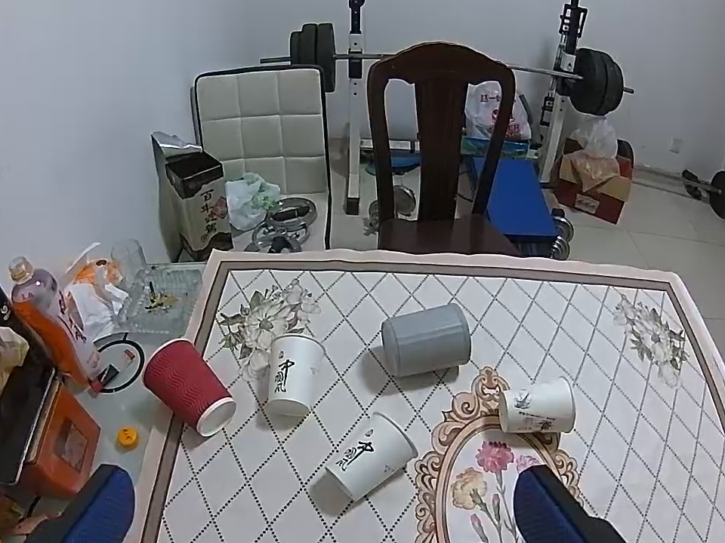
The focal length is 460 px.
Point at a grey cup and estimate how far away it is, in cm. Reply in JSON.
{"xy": [424, 339], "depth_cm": 55.4}
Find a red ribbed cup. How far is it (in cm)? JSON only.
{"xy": [188, 386], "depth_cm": 53.5}
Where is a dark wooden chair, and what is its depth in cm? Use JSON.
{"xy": [439, 146], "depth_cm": 117.4}
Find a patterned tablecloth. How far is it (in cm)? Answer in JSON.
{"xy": [658, 500], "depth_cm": 44.9}
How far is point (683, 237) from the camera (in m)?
1.851
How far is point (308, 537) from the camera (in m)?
0.475
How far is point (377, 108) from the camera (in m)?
1.106
